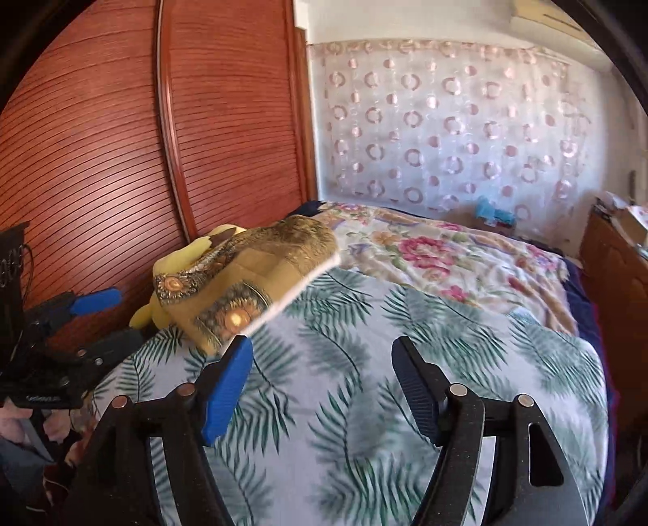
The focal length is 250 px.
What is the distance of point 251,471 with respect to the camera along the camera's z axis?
13.5cm

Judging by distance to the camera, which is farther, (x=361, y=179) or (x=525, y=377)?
(x=361, y=179)

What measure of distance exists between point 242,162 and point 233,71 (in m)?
0.383

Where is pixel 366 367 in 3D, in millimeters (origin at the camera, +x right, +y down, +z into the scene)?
(36, 84, 218)

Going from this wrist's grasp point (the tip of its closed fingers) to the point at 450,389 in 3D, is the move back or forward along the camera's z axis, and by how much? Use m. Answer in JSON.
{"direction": "back", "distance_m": 0.057}

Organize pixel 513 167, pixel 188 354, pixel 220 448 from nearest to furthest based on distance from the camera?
pixel 220 448 → pixel 188 354 → pixel 513 167

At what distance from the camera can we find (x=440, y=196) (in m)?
1.740

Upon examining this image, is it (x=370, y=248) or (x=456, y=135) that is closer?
(x=370, y=248)

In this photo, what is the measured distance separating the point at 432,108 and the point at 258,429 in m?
1.990

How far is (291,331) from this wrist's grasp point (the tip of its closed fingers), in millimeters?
141

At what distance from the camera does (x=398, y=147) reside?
1.707 m

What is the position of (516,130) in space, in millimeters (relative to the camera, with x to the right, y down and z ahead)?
(1322, -1005, 1158)

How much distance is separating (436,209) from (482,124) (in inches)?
31.22

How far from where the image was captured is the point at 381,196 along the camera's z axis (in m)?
1.996

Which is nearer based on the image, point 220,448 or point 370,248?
point 220,448

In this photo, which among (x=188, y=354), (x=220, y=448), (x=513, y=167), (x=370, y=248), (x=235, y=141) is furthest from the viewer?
(x=513, y=167)

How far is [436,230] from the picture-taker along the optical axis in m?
1.114

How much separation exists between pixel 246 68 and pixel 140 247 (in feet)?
2.489

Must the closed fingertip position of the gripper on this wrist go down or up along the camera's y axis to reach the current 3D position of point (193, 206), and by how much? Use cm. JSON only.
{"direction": "up", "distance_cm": 26.1}

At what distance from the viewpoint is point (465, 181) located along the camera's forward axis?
1583mm

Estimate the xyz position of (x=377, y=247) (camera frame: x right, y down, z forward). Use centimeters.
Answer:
(20.0, -10.7, 98.0)

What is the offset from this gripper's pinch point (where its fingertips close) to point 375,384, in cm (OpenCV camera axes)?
(4.1, 5.7, 7.1)

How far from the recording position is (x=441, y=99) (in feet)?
4.389

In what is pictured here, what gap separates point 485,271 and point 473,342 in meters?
0.734

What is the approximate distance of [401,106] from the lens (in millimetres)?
1507

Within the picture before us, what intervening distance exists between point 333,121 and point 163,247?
1.745 m

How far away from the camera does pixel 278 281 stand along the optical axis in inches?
11.88
